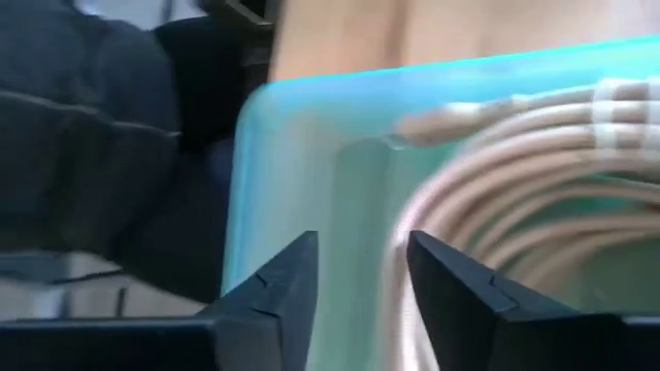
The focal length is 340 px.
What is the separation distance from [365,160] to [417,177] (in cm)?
3.2

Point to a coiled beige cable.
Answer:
[517, 144]

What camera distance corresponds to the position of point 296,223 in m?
0.204

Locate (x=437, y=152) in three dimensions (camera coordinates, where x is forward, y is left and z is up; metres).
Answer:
(0.169, -0.051, 0.018)

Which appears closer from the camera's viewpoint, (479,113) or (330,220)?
(479,113)

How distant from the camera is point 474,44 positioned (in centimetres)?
16.9

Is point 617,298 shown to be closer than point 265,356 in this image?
No

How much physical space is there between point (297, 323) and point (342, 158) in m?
0.133

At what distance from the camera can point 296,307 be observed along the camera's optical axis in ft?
0.232

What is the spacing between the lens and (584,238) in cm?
12.4

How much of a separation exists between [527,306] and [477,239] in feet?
0.254

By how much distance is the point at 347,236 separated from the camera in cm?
19.1

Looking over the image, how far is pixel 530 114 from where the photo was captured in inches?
4.49

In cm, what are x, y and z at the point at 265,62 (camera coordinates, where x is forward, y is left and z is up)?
(23.3, 5.0, 8.7)

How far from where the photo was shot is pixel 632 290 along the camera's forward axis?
12.8 centimetres

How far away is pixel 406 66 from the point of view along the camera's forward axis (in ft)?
0.609

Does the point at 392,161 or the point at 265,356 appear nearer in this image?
the point at 265,356
